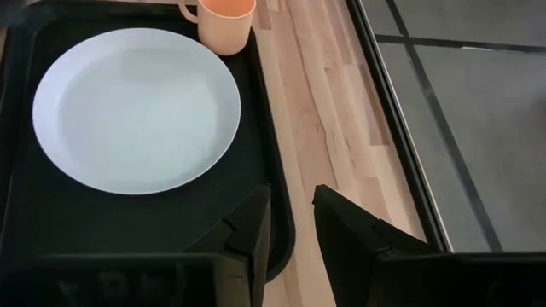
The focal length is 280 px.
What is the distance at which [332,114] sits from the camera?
476mm

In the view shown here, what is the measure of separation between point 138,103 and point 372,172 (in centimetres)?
37.1

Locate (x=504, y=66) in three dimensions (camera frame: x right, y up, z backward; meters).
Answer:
(1.765, 0.656, -2.080)

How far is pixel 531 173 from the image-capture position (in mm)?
1732

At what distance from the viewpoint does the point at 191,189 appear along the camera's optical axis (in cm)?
37.1

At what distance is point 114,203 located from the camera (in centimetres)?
34.5

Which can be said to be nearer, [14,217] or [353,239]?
[353,239]

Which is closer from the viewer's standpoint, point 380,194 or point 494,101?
point 380,194

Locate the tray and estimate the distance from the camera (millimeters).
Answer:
[26,214], 320 millimeters

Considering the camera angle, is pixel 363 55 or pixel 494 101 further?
pixel 494 101

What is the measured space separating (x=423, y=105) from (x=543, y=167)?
88.2cm

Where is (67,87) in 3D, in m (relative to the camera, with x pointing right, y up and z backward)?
(-0.278, 0.089, -0.376)

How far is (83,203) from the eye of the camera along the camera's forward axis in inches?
13.26

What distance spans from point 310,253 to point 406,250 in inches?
13.48

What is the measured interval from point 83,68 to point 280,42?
12.65 inches

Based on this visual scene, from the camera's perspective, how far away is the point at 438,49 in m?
1.982

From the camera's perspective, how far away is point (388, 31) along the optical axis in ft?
6.344

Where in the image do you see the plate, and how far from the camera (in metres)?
[137,112], 0.392 metres

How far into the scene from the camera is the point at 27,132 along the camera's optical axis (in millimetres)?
354
